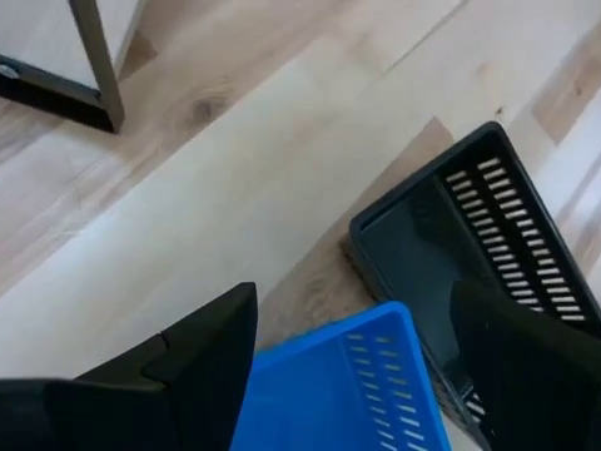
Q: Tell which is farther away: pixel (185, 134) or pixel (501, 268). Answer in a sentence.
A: It would be pixel (501, 268).
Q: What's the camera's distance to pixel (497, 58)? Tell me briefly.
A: Somewhere near 29.9 cm.
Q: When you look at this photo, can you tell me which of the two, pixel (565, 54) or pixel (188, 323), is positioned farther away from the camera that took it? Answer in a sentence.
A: The more distant is pixel (565, 54).
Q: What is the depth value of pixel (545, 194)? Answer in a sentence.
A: I'd estimate 30.0 cm.
